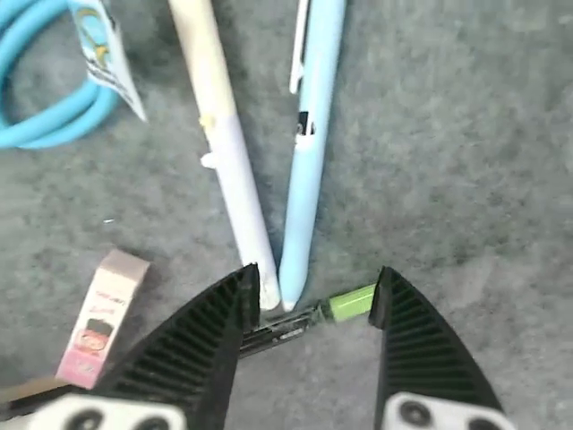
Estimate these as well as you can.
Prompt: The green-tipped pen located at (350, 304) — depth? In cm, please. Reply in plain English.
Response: The z-distance from the camera to the green-tipped pen located at (350, 304) is 16.9 cm.

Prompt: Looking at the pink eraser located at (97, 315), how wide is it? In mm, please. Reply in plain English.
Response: The pink eraser located at (97, 315) is approximately 16 mm in width.

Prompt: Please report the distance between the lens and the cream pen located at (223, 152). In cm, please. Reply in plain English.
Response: The z-distance from the camera to the cream pen located at (223, 152) is 14.5 cm.

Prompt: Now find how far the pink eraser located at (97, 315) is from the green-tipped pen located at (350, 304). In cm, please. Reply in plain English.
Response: The distance separating the green-tipped pen located at (350, 304) and the pink eraser located at (97, 315) is roughly 10.0 cm.

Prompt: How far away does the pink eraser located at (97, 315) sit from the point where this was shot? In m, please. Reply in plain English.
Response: Relative to the camera, the pink eraser located at (97, 315) sits at a depth of 0.156 m.

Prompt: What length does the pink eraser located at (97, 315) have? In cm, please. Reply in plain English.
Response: Measured along its longest side, the pink eraser located at (97, 315) is about 5.9 cm.

